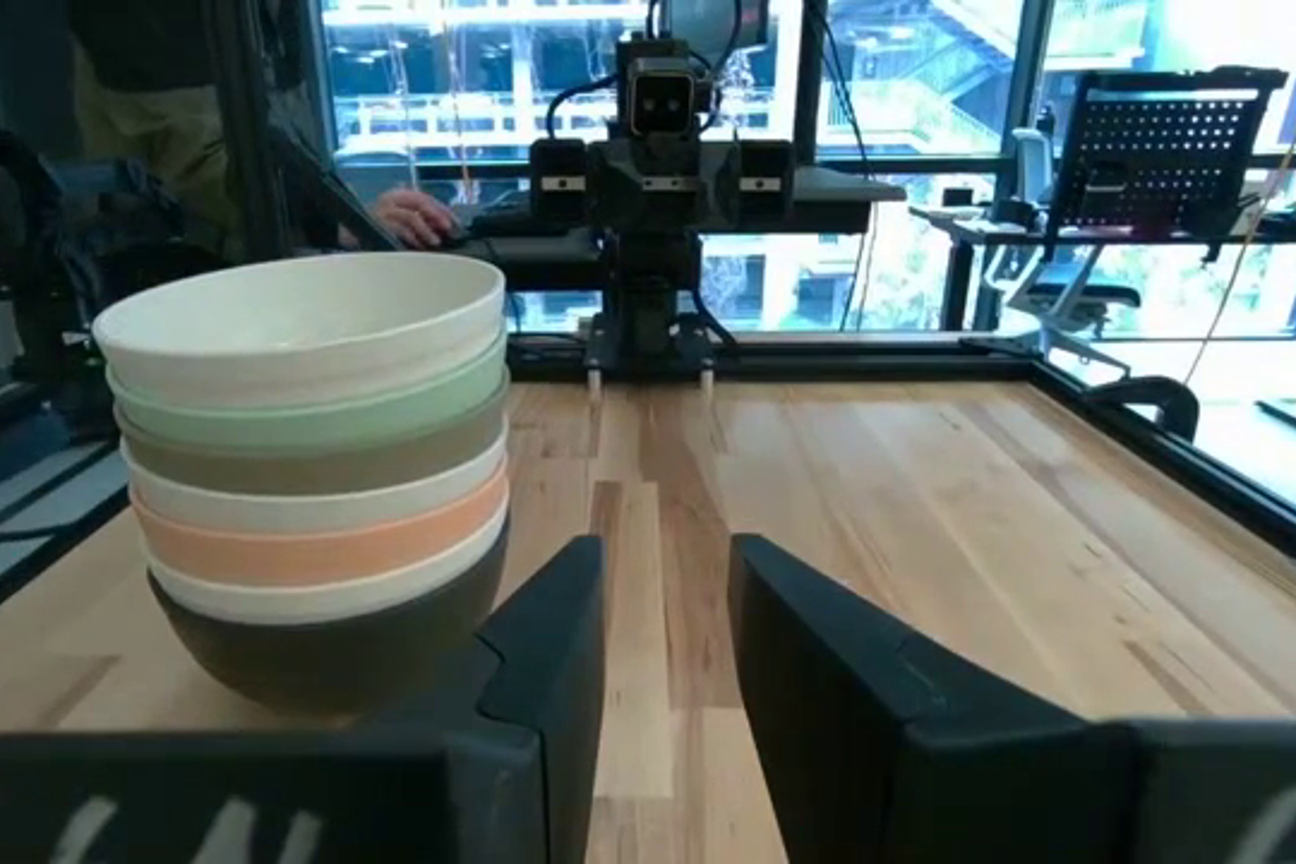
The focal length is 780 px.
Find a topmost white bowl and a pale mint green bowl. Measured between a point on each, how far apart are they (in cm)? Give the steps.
Topmost white bowl: pixel (265, 327), depth ≈ 34.4 cm
Pale mint green bowl: pixel (366, 421), depth ≈ 25.5 cm
Difference in the image plane ≈ 8.4 cm
Depth difference = 34.4 − 25.5 = 8.9 cm
Total distance = √(difference in the image plane² + depth difference²) = √(8.4² + 8.9²) = 12.2 cm
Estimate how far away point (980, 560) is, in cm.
45.4
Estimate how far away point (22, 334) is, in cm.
78.0
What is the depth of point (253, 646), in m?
0.274
